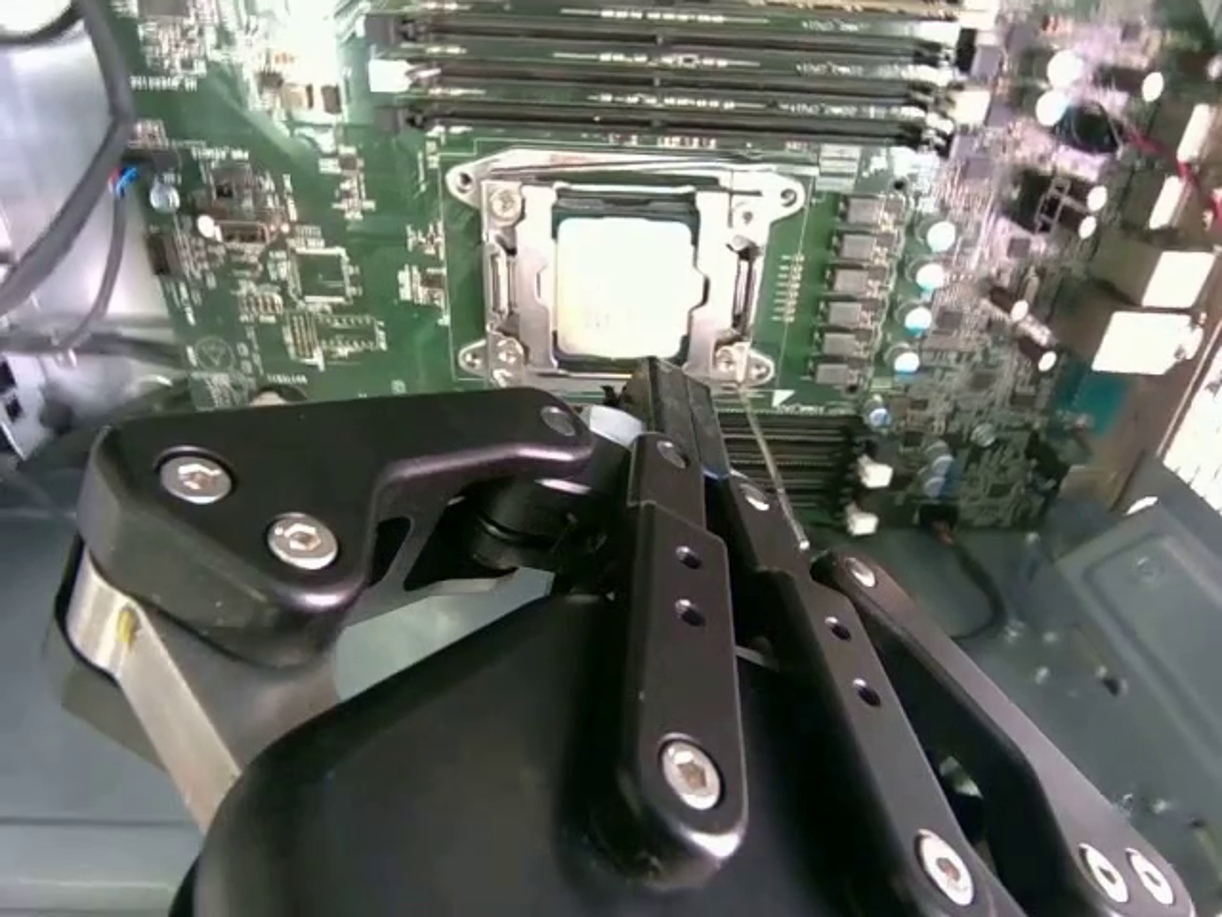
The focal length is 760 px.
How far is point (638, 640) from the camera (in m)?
0.075
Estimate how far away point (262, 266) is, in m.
0.231
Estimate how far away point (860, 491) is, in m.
0.259
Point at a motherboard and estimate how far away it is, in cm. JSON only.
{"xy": [884, 218], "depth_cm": 22.2}
